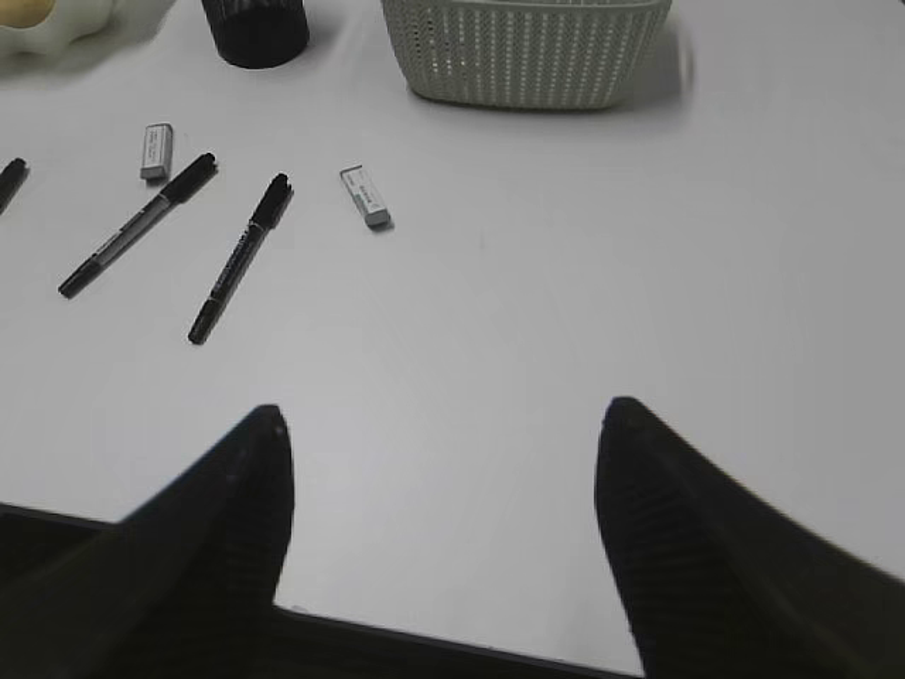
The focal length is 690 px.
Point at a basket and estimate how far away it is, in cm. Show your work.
Pixel: (523, 51)
Edge pixels: (395, 55), (646, 55)
Apparent size = 646 - 395 = 251 px
Physical size: about 17.7 cm
Depth = focal length * physical size / apparent size = 690 * 17.7 / 251 = 48.7 cm
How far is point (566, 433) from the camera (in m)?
0.37
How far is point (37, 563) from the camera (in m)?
0.34
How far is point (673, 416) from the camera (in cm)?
37.1
